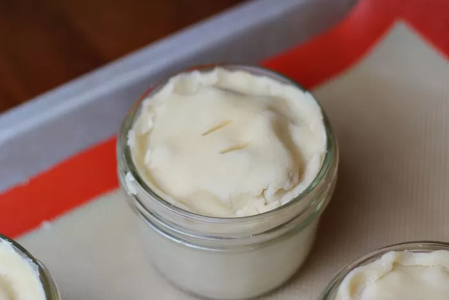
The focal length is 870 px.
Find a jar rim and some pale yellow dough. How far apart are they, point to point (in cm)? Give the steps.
Jar rim: pixel (226, 220), depth ≈ 25.8 cm
Pale yellow dough: pixel (228, 143), depth ≈ 27.1 cm
Gap in the image plane ≈ 2.3 cm
Depth gap = 27.1 − 25.8 = 1.3 cm
Straight-line distance = √(gap in the image plane² + depth gap²) = √(2.3² + 1.3²) = 2.6 cm
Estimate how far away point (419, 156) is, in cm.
32.7
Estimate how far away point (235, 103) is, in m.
0.279
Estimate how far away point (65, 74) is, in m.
0.360
